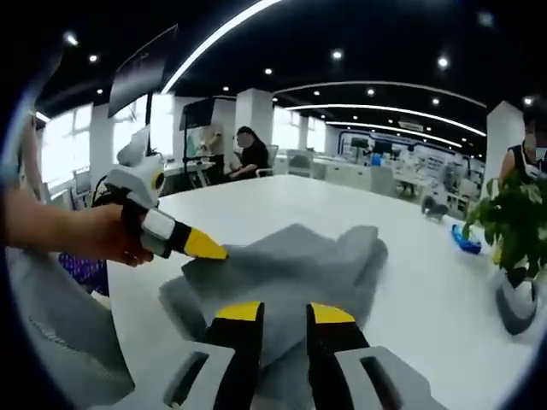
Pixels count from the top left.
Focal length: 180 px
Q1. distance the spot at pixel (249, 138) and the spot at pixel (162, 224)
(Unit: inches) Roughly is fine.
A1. 89 inches

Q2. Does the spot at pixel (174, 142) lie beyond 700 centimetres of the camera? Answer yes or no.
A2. No

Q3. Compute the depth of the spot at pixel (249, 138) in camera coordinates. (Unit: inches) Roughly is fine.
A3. 85 inches

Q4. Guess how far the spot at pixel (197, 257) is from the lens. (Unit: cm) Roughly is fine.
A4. 18 centimetres

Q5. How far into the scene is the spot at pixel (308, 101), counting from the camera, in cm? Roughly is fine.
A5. 443 centimetres

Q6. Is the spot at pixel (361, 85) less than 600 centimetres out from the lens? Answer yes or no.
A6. Yes

